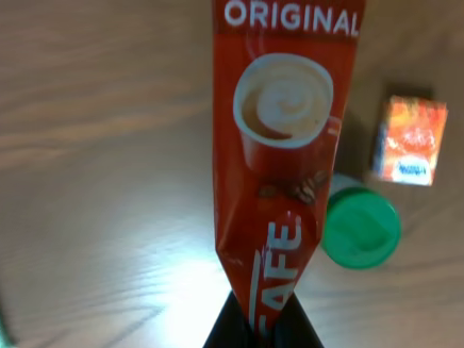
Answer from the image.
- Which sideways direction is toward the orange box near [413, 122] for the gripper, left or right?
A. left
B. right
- B
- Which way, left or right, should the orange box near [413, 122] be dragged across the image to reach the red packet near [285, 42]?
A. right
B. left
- B
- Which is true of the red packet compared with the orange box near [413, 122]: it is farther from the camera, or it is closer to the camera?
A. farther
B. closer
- B
